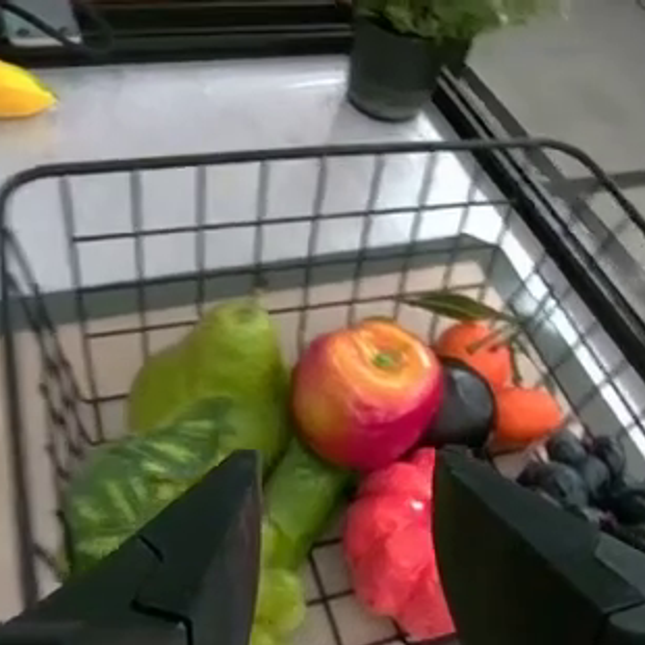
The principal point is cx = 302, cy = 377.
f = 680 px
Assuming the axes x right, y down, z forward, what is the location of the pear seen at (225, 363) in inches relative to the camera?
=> [-1.2, -0.1, 10.9]
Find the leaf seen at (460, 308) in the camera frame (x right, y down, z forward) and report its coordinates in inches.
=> [3.5, -1.3, 14.4]
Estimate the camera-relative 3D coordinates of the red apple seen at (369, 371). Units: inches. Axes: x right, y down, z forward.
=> [1.1, 0.0, 10.8]
